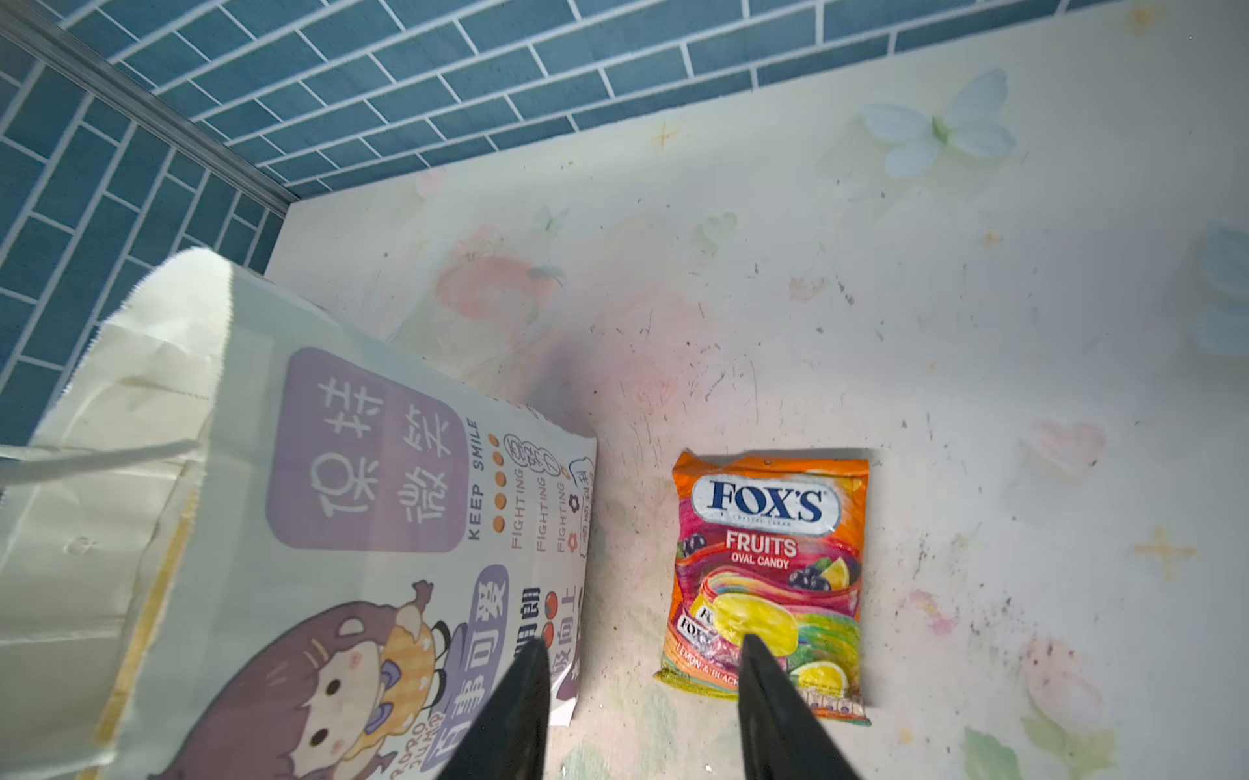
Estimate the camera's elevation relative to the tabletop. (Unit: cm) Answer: Roughly 34.8 cm.
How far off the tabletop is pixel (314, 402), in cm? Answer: Roughly 24.6 cm.
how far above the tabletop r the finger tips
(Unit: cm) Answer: Roughly 25.0 cm.
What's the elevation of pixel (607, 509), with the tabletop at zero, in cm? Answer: Roughly 0.0 cm.
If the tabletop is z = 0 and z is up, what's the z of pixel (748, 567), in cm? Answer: Roughly 3.8 cm.
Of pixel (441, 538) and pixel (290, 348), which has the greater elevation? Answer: Pixel (290, 348).
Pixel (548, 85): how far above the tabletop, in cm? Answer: Roughly 4.3 cm.
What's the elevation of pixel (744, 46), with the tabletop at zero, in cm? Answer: Roughly 2.7 cm.
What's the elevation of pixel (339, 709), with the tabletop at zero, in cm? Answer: Roughly 21.6 cm.
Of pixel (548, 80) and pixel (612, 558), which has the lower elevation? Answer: Pixel (612, 558).
